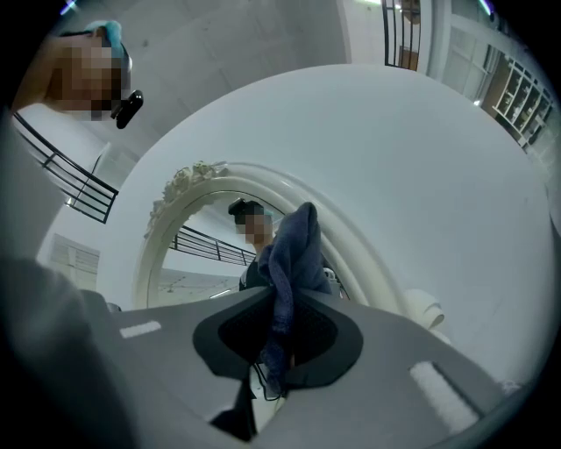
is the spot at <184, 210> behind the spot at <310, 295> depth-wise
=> Yes.
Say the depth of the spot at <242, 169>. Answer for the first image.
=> ~21 cm.
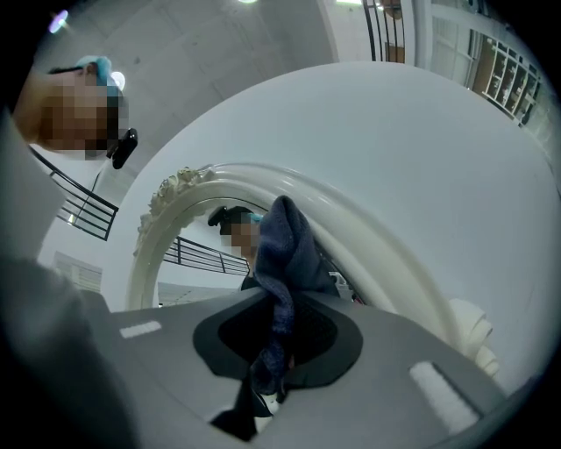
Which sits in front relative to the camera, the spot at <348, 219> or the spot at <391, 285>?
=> The spot at <391, 285>.
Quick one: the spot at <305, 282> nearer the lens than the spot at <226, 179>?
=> Yes.
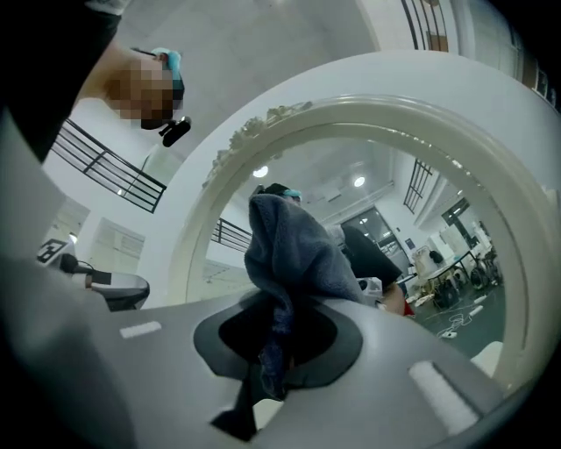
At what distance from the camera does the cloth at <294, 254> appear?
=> ~9 cm.
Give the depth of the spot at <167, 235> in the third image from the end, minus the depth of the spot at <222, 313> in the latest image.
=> 22 cm.
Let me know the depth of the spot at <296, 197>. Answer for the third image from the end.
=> ~16 cm.
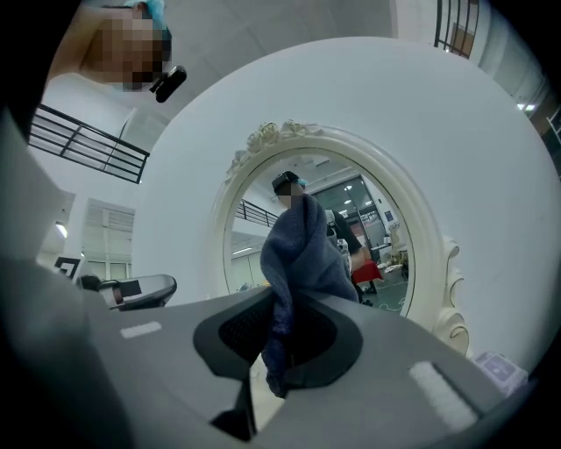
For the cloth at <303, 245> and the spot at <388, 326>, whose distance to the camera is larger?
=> The cloth at <303, 245>.
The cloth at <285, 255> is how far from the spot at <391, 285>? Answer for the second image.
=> ~7 cm.
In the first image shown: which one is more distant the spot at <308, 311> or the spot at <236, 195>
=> The spot at <236, 195>.
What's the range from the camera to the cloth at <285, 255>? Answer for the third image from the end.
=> ~9 cm.
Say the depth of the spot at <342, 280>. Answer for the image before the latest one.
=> ~9 cm.
